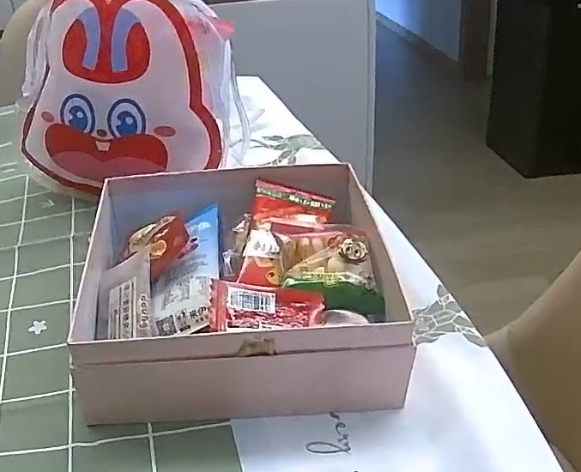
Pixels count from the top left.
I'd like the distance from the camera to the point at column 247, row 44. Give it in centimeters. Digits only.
151.3
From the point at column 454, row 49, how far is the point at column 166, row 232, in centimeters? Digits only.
320.5
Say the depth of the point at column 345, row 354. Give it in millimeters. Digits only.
357
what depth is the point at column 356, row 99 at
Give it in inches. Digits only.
65.4
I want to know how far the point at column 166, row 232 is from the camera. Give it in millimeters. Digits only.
447
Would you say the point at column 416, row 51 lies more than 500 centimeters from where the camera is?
No
